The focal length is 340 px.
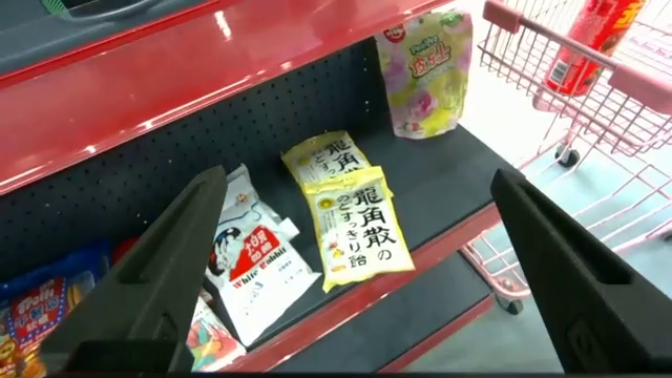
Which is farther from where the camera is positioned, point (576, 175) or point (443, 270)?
point (576, 175)

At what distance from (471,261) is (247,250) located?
2.016ft

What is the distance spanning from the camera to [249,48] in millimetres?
165

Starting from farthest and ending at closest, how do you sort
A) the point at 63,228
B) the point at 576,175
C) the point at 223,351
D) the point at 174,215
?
1. the point at 576,175
2. the point at 63,228
3. the point at 223,351
4. the point at 174,215

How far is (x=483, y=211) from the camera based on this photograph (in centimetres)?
55.2

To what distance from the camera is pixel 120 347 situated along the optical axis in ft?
0.212

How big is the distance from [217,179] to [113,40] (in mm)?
83

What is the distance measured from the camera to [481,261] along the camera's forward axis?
882 mm

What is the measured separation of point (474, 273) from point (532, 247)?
2.751 ft

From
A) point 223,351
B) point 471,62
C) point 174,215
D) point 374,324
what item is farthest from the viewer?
point 374,324

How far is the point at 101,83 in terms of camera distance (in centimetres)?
14.7

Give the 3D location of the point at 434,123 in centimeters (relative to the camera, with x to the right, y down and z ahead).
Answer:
(17.7, -13.2, 61.8)

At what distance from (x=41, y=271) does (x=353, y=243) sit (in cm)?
47.5

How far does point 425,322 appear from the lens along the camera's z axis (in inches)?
32.50

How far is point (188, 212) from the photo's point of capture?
10.2 cm

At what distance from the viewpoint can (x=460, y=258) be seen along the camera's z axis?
897mm

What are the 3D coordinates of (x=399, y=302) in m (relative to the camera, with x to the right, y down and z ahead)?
(0.159, 0.261, 0.857)

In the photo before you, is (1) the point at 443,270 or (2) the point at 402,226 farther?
(1) the point at 443,270

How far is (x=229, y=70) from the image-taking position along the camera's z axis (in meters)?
0.164

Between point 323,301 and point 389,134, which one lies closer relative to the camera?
point 323,301

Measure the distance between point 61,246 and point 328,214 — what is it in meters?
0.421

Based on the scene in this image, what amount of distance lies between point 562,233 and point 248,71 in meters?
0.146

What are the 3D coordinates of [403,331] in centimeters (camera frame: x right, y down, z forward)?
(16.2, 31.7, 82.2)
